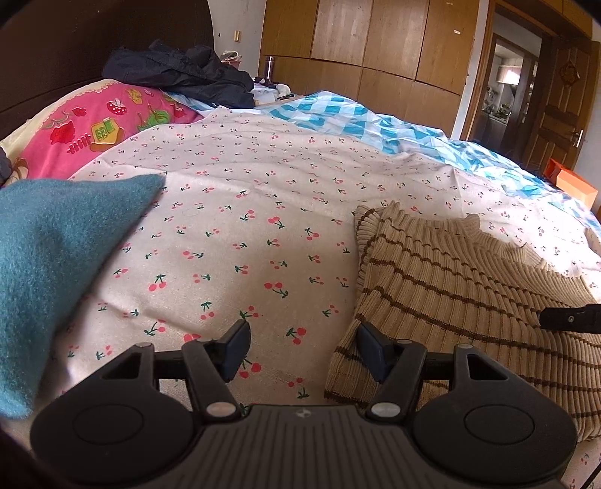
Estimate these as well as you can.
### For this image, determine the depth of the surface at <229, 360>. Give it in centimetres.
10.7 cm

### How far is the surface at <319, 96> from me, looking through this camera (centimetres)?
103.0 cm

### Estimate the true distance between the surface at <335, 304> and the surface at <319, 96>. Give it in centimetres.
109.5 cm

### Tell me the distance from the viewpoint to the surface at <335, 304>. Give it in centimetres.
20.9 cm

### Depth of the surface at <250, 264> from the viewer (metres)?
0.224 m

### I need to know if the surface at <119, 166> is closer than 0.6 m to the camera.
yes

